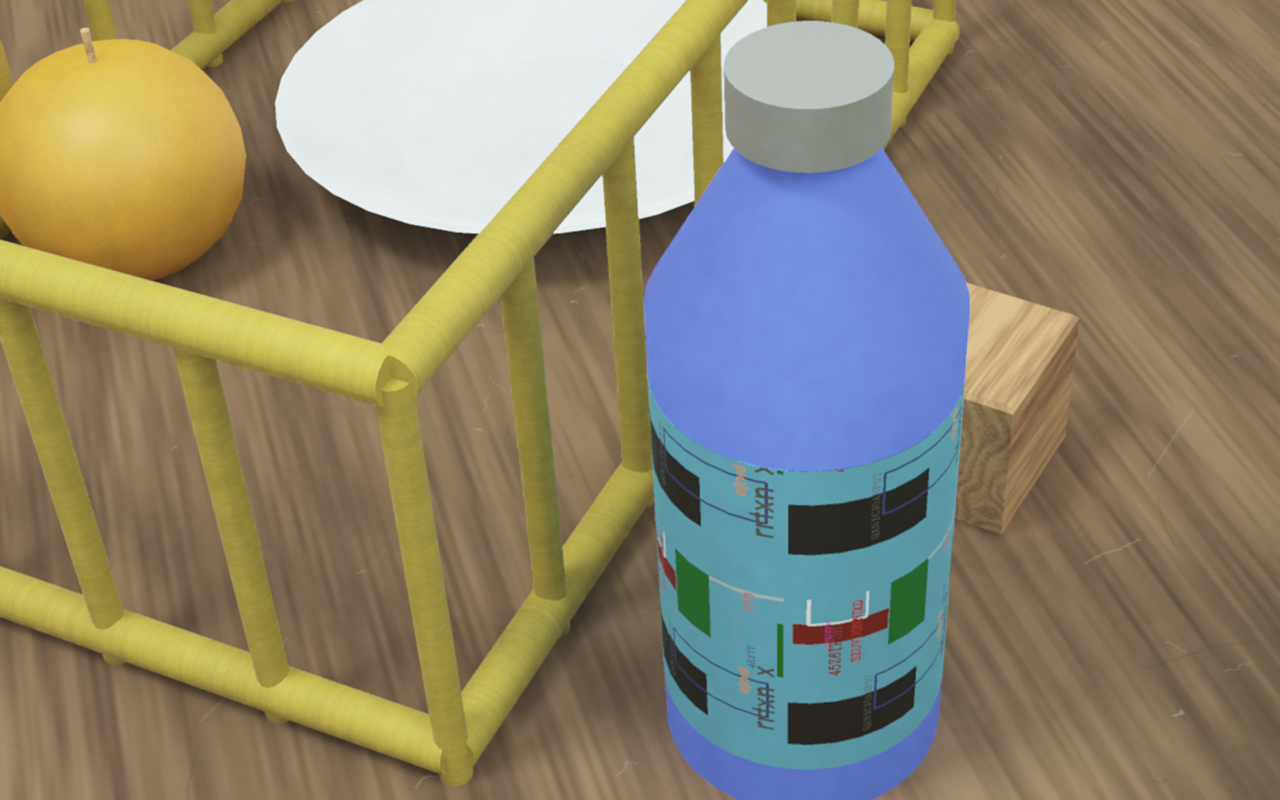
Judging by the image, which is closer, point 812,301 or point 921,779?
point 812,301

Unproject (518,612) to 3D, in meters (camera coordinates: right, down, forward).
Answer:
(-0.029, 0.050, 0.471)

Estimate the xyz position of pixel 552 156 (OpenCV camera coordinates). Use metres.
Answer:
(-0.019, -0.052, 0.421)

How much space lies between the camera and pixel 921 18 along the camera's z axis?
0.67 meters

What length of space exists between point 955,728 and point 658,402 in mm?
121

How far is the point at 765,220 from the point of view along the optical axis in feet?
1.17

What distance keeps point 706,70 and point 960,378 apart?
0.13 metres

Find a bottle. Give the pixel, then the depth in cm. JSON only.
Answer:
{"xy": [805, 435], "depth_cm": 36.5}

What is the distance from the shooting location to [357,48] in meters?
0.66

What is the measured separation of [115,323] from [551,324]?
7.79 inches

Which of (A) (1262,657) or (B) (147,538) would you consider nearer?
(A) (1262,657)

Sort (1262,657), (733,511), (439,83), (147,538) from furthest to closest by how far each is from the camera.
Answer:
(439,83) → (147,538) → (1262,657) → (733,511)

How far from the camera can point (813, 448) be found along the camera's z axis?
0.37 meters

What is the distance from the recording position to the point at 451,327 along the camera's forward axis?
38.1 centimetres

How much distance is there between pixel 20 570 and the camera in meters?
0.51

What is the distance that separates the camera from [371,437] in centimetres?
53.9

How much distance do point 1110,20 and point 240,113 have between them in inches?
11.85

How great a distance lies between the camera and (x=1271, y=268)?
0.58 m
